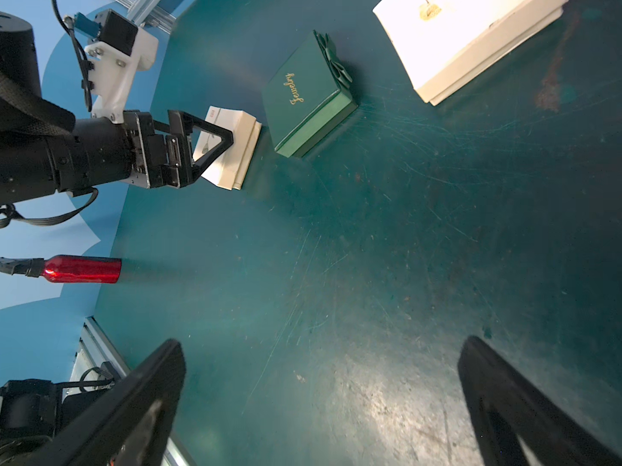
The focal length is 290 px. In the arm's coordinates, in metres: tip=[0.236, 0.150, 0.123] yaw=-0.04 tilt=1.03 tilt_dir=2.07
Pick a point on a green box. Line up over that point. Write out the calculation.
Green box: at (307, 98)
Going straight down, the gripper lands at: (445, 345)
Gap right in the image ≈ -0.082 m
Gap up in the image ≈ 0.188 m
Image right, in the arm's axes = (cos(yaw), sin(yaw)) = (cos(-0.04), sin(-0.04)) = (0.999, -0.040)
Image up, in the arm's axes = (-sin(yaw), cos(yaw)) = (0.040, 0.999)
Move = gap right × image right + gap up × image up = -0.082 × (0.999, -0.040) + 0.188 × (0.040, 0.999) = (-0.074, 0.191) m
Target = tip + move = (0.236, 0.150) + (-0.074, 0.191) = (0.162, 0.341) m
Distance to move = √((-0.074)² + 0.191²) = 0.205 m
Lined up already (within 0.02 m)? 0.205 ≥ 0.02, so no
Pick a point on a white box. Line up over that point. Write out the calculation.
White box: at (476, 1)
Going straight down, the gripper lands at: (445, 345)
Gap right in the image ≈ 0.058 m
Gap up in the image ≈ 0.182 m
Image right, in the arm's axes = (cos(yaw), sin(yaw)) = (cos(-0.04), sin(-0.04)) = (0.999, -0.040)
Image up, in the arm's axes = (-sin(yaw), cos(yaw)) = (0.040, 0.999)
Move = gap right × image right + gap up × image up = 0.058 × (0.999, -0.040) + 0.182 × (0.040, 0.999) = (0.065, 0.179) m
Target = tip + move = (0.236, 0.150) + (0.065, 0.179) = (0.301, 0.329) m
Distance to move = √(0.065² + 0.179²) = 0.190 m
Lined up already (within 0.02 m)? 0.190 ≥ 0.02, so no
